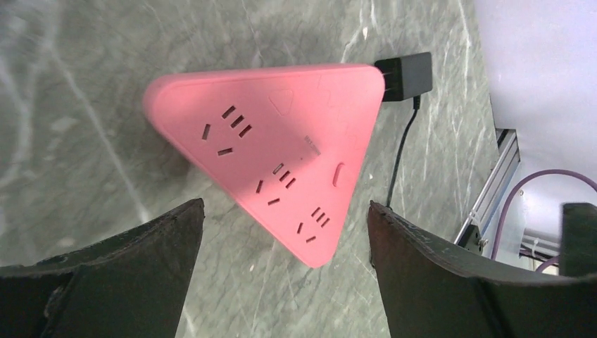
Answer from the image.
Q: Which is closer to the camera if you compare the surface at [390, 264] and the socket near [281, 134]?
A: surface at [390, 264]
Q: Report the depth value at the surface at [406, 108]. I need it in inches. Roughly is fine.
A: 12
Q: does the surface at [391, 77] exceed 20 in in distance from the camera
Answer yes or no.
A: No.
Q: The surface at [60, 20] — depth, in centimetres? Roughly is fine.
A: 13
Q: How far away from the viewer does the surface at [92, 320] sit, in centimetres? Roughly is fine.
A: 7
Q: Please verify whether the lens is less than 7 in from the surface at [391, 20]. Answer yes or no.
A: No.
